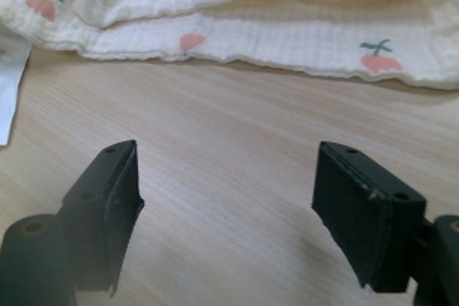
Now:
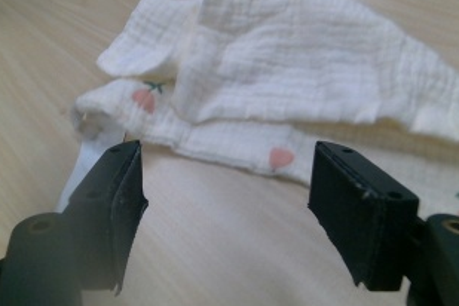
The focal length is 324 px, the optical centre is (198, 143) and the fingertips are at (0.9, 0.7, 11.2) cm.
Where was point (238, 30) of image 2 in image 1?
out of view
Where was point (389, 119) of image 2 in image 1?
out of view
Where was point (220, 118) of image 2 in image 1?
[129, 19]
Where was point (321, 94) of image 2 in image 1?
out of view
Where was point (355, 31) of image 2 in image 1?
out of view
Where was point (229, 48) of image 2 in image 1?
out of view
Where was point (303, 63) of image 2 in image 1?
out of view
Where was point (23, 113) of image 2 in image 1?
out of view
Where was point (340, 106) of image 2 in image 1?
out of view
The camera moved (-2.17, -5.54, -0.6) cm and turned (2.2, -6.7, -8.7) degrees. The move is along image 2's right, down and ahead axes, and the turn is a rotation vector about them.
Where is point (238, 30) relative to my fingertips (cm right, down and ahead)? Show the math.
In image 1: out of view, so can't triangulate
Estimated depth ≈ 22.3 cm
Right of the camera = (x - centre x) × depth / focal length = (238 - 198) × 22.3 / 324 = 2.8 cm
Down from the camera = (y - centre y) × depth / focal length = (30 - 143) × 22.3 / 324 = -7.8 cm
From the fingertips = (right, down, depth) - fingertips = (2.8, -7.8, 22.3) - (0.9, 0.7, 11.2) = (1.9, -8.5, 11.1) cm
Between the fingers? no
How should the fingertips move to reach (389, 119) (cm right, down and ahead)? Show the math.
In image 1: out of view, so can't triangulate
Estimated depth ≈ 16.7 cm
Right of the camera ≈ 10.0 cm
Down from the camera ≈ -1.3 cm
From the fingertips = (right, down, depth) - fingertips = (10.0, -1.3, 16.7) - (0.9, 0.7, 11.2) = (9.1, -2.0, 5.5) cm
Between the fingers? no
